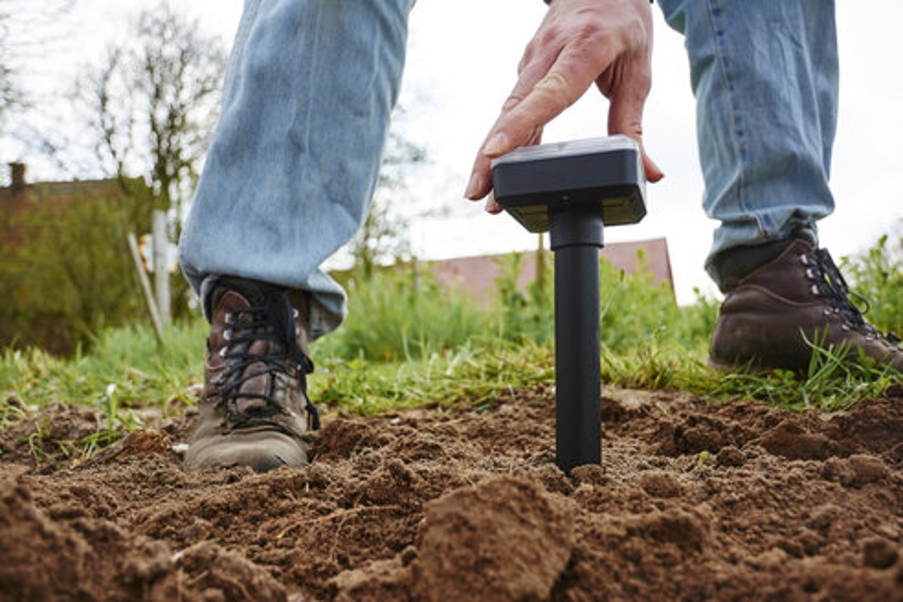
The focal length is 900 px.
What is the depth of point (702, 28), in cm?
99.1
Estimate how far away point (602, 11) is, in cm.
69.9
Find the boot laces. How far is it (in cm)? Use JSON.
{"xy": [270, 362], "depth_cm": 84.0}
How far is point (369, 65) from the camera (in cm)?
86.9
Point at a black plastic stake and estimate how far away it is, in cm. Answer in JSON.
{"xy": [577, 243], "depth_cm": 60.8}
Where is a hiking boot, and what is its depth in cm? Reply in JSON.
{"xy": [254, 382], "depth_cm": 82.6}
